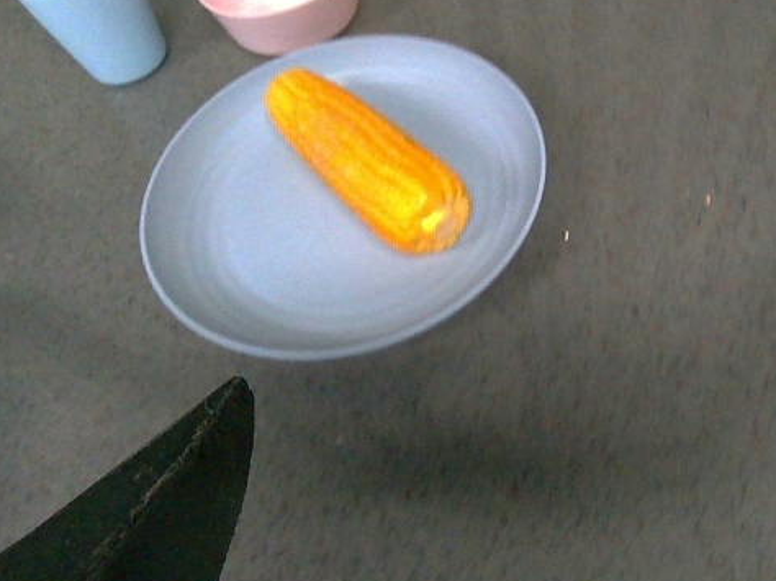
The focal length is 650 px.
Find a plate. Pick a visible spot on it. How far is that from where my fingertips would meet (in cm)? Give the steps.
Where the fingertips would meet: at (518, 392), depth ≈ 10.0 cm
Plate: at (257, 256), depth ≈ 35.7 cm
Forward = object depth - fingertip depth = 35.7 - 10.0 = 25.7 cm
Right of the fingertips ≈ -12.3 cm
Down from the fingertips ≈ -1.7 cm
Distance = √(forward² + right² + down²) = √(25.7² + (-12.3)² + (-1.7)²) = 28.5 cm
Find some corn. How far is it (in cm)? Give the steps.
Pixel: (406, 193)
Opposite edges: (339, 194), (392, 124)
Apparent span = √((392 - 339)² + (194 - 124)²) = 88 px
Physical span ≈ 4.7 cm
Distance = focal length · physical span / apparent span = 650 · 4.7 / 88 = 34.7 cm
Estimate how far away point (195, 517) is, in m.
0.081
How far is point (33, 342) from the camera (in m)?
0.348
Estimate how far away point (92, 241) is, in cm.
38.6
